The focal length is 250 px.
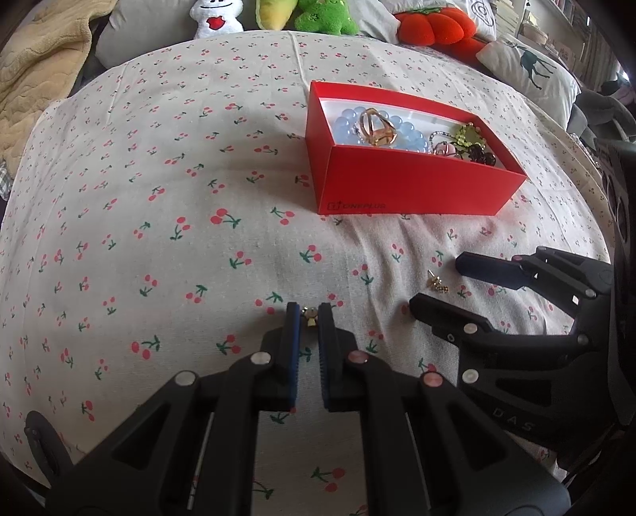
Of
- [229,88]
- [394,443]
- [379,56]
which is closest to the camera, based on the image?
[394,443]

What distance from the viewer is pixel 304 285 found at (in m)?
0.128

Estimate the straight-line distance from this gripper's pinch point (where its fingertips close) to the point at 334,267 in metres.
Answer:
0.030

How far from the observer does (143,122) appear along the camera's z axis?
0.661ft

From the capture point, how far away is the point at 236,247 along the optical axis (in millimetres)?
134

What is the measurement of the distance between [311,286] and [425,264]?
0.078 m

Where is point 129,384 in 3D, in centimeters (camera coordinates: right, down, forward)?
(-9.4, 7.2, 8.9)

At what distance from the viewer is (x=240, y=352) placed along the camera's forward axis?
108 mm

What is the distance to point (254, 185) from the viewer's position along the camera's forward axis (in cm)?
15.9

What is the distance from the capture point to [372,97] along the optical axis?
169mm

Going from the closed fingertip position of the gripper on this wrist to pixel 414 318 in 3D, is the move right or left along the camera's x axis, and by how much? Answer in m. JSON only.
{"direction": "right", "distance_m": 0.062}

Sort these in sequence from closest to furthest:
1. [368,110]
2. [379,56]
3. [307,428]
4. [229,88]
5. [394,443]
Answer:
[394,443]
[307,428]
[368,110]
[229,88]
[379,56]

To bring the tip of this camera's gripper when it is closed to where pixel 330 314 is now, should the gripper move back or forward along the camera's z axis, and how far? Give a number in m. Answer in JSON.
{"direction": "back", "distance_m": 0.023}

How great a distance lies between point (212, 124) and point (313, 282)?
179 millimetres

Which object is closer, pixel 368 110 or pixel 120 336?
pixel 120 336

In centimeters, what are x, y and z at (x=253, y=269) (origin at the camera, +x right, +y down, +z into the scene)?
(-2.9, 1.1, 12.9)

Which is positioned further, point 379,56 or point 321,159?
point 379,56

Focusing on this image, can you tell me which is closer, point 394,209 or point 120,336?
point 120,336

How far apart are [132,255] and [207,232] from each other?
2.11 inches

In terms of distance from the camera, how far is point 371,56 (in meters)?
0.290

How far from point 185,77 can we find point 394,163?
31.3 cm

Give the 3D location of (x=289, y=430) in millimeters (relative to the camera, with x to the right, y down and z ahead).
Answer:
(-8, 84, 91)

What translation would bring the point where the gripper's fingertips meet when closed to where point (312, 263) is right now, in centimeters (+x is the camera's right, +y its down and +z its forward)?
(0.3, -2.7, 0.4)

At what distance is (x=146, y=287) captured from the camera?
0.117 m

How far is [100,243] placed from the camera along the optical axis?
0.418 feet

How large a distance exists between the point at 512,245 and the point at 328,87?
20.4 centimetres

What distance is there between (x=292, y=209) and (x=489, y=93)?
53.7cm
